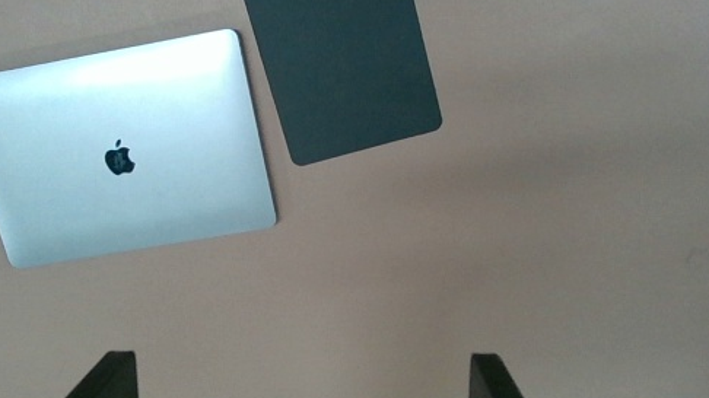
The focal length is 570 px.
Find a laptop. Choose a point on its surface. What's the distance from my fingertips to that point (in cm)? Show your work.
Where the fingertips would meet: at (303, 383), depth ≈ 16.4 cm
Laptop: at (124, 149), depth ≈ 59.7 cm
Ahead = object depth − fingertip depth = 59.7 − 16.4 = 43.3 cm
Right of the fingertips ≈ -21.6 cm
Down from the fingertips ≈ -8.4 cm
Straight-line distance = √(ahead² + right² + down²) = √(43.3² + (-21.6)² + (-8.4)²) = 49.1 cm
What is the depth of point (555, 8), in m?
0.572
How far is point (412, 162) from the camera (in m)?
0.608
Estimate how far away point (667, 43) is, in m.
0.580
